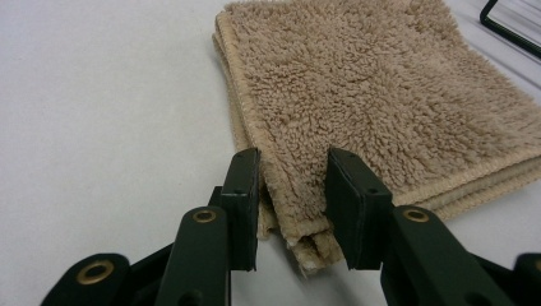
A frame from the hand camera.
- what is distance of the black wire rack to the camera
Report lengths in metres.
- ~0.179m
